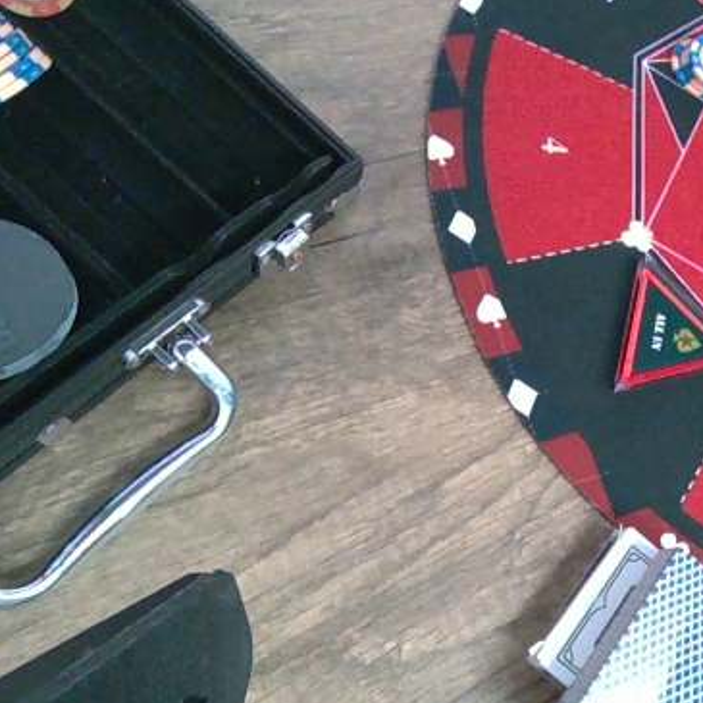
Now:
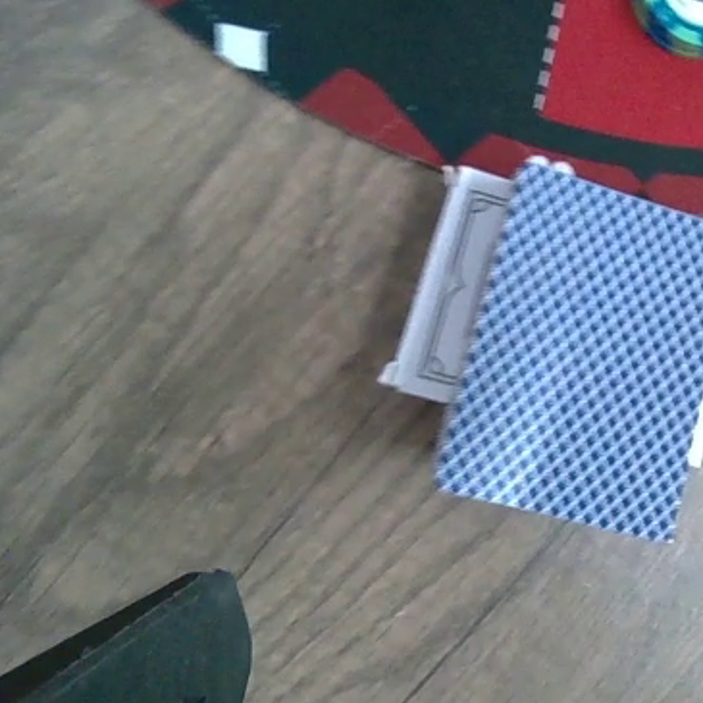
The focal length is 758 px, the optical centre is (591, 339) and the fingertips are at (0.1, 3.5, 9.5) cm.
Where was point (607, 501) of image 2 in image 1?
out of view
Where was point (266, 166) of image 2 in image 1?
[504, 474]
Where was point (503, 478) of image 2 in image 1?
out of view
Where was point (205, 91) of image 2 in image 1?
[488, 414]
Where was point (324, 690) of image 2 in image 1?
out of view
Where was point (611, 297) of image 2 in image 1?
out of view
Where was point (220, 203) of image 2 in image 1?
[468, 486]
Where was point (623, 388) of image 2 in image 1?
out of view
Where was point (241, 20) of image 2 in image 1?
[527, 381]
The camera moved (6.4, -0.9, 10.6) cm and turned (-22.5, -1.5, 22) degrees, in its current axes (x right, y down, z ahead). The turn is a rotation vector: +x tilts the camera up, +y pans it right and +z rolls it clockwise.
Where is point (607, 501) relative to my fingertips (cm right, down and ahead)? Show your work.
Match in image 1: out of view, so can't triangulate
Depth by eye ≈ 19.2 cm
Right of the camera = (x − centre x) × depth ÷ focal length = (607 − 591) × 19.2 ÷ 758 = 0.4 cm
Down from the camera = (y − centre y) × depth ÷ focal length = (501 − 339) × 19.2 ÷ 758 = 4.1 cm
From the fingertips = (right, down, depth) − fingertips = (0.4, 4.1, 19.2) − (0.1, 3.5, 9.5) = (0.3, 0.6, 9.7) cm
Between the fingers? no
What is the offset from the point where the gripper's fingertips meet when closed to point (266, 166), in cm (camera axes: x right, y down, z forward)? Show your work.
Match in image 1: (504, 474)
Lens distortion: small
Corrected for the turn = (504, 474) rotated by (22.5, 1.5, -22) degrees = (523, 199)
Disparity in x = 523 − 266 = 257 px
Pixels from centre = 523 − 591 = -68 px
Depth = (focal length × move right − pixels from centre × move ahead) ÷ disparity = (758 × 6.4 − (-68) × 10.6) ÷ 257 = (4851.2 − (-720.8)) ÷ 257 = 5572 ÷ 257 = 21.7 cm
Right of the camera = (x − centre x) × depth ÷ focal length = (266 − 591) × 21.7 ÷ 758 = -9.3 cm
Down from the camera = (y − centre y) × depth ÷ focal length = (166 − 339) × 21.7 ÷ 758 = -5.0 cm
From the fingertips = (right, down, depth) − fingertips = (-9.3, -5.0, 21.7) − (0.1, 3.5, 9.5) = (-9.4, -8.5, 12.2) cm
Between the fingers? no
